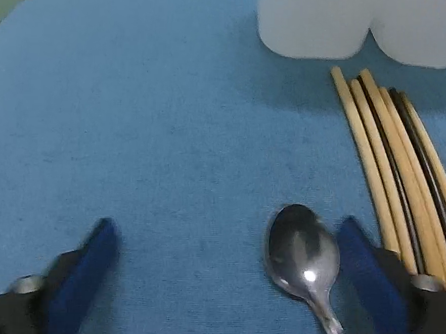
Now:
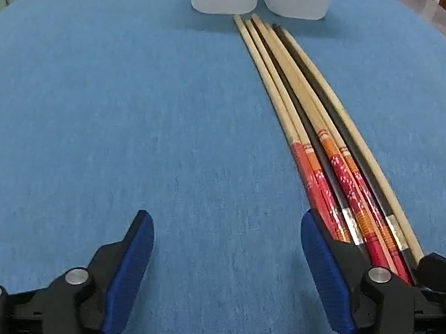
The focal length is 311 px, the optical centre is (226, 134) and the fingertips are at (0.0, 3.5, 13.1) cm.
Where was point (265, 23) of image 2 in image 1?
[380, 88]
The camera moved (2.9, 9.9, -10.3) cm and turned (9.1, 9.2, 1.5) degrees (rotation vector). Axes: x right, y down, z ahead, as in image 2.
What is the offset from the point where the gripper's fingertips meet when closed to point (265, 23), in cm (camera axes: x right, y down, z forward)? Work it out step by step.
In image 1: (380, 88)
Lens distortion: noticeable, but triangulation still works here
With the camera's turn undone = (380, 88) rotated by (-9.1, -9.2, -1.5) degrees = (320, 136)
Shift in y = 136 - 23 = 113 px
Pixels from centre = 136 - 134 = 2 px
Depth = (focal length * move down - pixels from centre * move ahead) / shift = (311 * 9.9 - 2 * (-10.3)) / 113 = (3078.9 - (-20.6)) / 113 = 3099.5 / 113 = 27.4 cm
Right of the camera: about 3.6 cm
Down from the camera: about -10.3 cm
From the fingertips = (right, down, depth) - fingertips = (3.6, -10.3, 27.4) - (0.0, 3.5, 13.1) = (3.6, -13.8, 14.3) cm
Is that point where the fingertips would close? no
